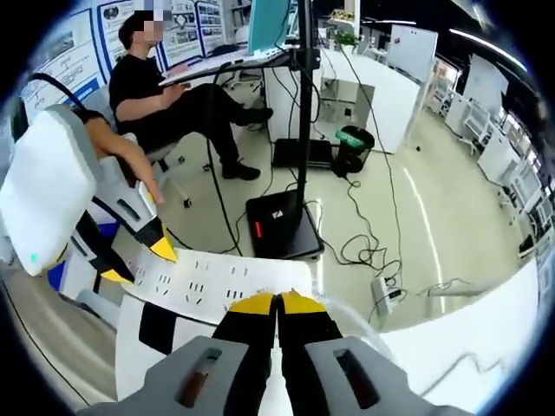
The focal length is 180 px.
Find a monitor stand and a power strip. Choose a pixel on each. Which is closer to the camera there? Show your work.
Monitor stand: at (284, 233), depth ≈ 97.6 cm
Power strip: at (386, 295), depth ≈ 73.2 cm
Compare the depths: 73.2 < 97.6
Closer to the camera: power strip
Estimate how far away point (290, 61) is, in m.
0.328
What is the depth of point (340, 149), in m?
1.220
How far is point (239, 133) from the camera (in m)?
1.684
